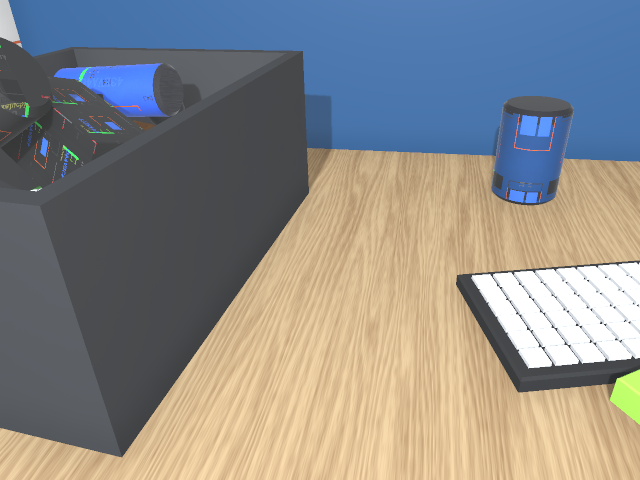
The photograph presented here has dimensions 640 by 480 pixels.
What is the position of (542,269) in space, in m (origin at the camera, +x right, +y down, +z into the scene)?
(0.197, 0.026, 0.457)

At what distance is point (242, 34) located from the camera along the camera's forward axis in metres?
0.73

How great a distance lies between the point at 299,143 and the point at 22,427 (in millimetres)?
385

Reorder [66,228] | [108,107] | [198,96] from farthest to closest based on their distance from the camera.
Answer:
[198,96], [108,107], [66,228]

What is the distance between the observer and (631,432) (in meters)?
0.32

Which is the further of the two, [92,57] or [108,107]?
[92,57]

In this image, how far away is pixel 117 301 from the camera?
294mm

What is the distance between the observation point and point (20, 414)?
32.3 cm

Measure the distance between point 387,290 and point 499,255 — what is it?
128mm

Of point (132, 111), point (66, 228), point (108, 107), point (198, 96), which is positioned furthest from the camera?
point (198, 96)

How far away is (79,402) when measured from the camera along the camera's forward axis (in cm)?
29.9

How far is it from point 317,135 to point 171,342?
493 millimetres

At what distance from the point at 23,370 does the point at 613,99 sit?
0.72 m

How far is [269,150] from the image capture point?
19.72 inches

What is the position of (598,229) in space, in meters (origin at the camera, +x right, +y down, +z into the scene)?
(0.294, -0.011, 0.546)

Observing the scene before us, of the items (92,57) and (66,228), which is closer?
(66,228)

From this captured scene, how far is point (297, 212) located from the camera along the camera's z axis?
602 millimetres

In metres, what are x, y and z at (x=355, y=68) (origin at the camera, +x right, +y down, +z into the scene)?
(0.050, -0.240, 0.724)

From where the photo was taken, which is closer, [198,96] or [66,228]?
[66,228]

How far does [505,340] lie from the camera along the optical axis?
1.237 ft

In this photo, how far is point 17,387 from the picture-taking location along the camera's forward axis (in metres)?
0.31

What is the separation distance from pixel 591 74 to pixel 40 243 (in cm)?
67.7

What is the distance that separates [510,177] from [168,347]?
0.43 meters
